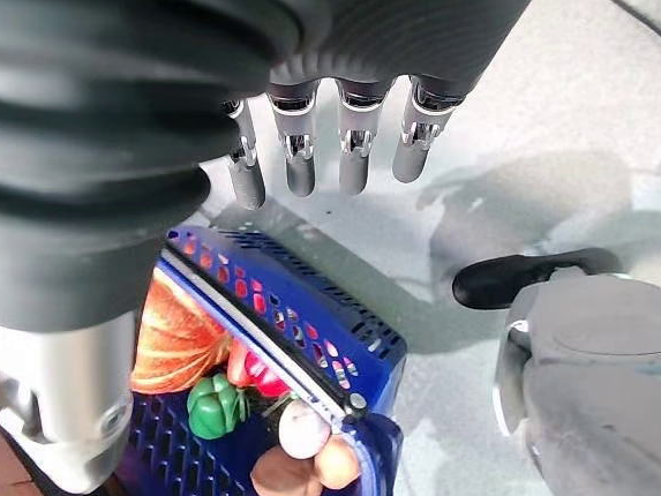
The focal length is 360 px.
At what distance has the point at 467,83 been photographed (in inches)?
4.70

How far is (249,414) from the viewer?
0.538 meters

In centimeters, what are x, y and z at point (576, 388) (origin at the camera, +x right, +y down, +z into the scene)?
(11.7, 6.7, 17.3)

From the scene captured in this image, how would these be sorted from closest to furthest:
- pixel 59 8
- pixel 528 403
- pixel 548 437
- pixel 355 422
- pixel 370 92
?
pixel 59 8, pixel 370 92, pixel 548 437, pixel 528 403, pixel 355 422

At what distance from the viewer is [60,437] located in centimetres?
5.7

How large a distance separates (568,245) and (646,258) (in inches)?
3.74

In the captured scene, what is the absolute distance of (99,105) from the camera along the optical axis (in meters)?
0.042

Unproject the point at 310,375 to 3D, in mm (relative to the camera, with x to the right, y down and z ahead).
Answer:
(-15, 99, 276)

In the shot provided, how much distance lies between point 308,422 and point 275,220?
39.8 cm

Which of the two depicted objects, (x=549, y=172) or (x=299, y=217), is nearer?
(x=549, y=172)

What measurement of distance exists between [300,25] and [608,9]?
64.4 centimetres

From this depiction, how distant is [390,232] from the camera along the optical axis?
63.6cm

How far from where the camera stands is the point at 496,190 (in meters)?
0.574

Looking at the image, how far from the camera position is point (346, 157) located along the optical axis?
6.98 inches

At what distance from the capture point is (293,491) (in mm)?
450

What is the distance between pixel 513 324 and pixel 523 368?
4.0 cm

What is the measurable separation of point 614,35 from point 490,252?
1.053ft

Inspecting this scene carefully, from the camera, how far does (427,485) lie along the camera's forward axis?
65.2cm

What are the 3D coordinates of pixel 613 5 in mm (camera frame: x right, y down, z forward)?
(371, -318, 509)

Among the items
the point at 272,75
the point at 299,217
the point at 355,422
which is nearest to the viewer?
the point at 272,75

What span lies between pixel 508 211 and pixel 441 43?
1.760ft

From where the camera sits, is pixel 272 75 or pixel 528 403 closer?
pixel 272 75
